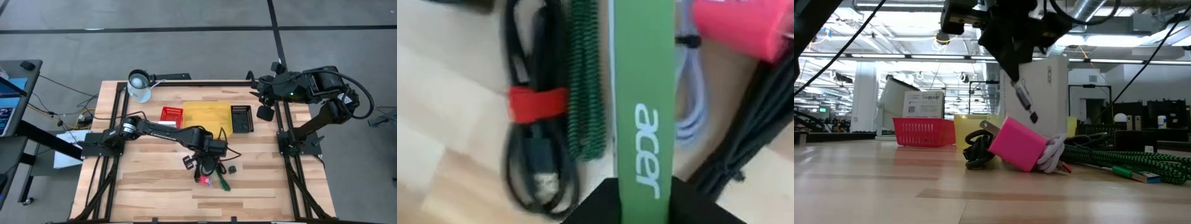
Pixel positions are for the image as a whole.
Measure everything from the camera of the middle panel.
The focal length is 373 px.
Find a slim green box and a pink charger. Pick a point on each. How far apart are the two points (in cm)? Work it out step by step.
Slim green box: pixel (640, 56), depth ≈ 8.9 cm
Pink charger: pixel (745, 5), depth ≈ 15.3 cm
Difference in the image plane ≈ 5.9 cm
Depth difference = 15.3 - 8.9 = 6.4 cm
Distance = √(difference in the image plane² + depth difference²) = √(5.9² + 6.4²) = 8.7 cm
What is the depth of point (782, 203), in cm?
20.4
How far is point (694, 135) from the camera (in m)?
0.201
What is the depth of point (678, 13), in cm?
18.6
